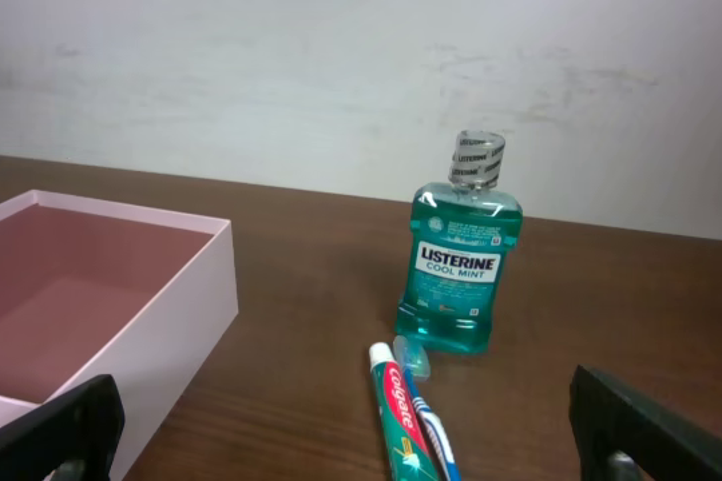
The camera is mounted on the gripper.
[INFO] axial distance tip to the toothbrush @ (429, 418): 13.5 cm.
[INFO] end effector lateral offset to the teal mouthwash bottle @ (468, 215): Right: 9.4 cm.
[INFO] required lateral move for the toothpaste tube @ (403, 433): Right.
[INFO] fingertip plane to the teal mouthwash bottle @ (468, 215): 20.5 cm.
[INFO] pre-approach TCP alignment for the toothbrush @ (429, 418): Right: 6.4 cm; down: 15.1 cm.
[INFO] Wrist camera up/down from the tool axis toward the toothpaste tube @ (403, 433): Down.
[INFO] the toothpaste tube @ (403, 433) offset from fingertips along pointing direction: 12.1 cm.
